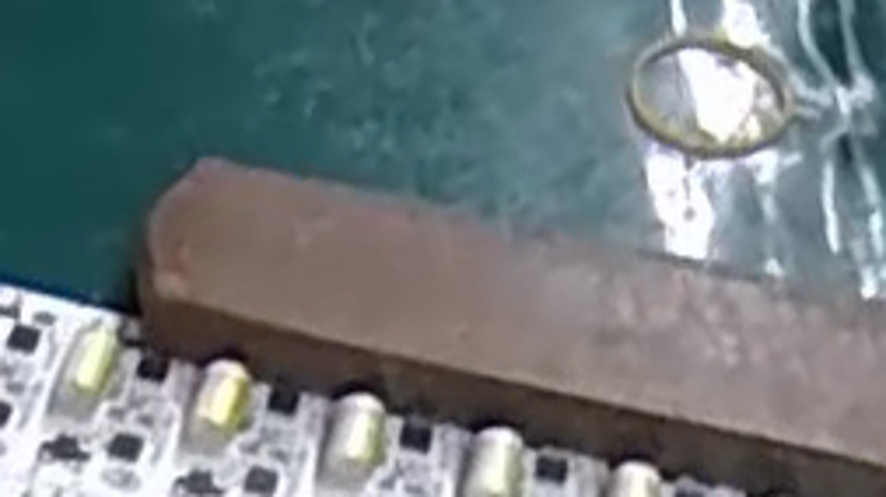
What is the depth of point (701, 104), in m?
0.390
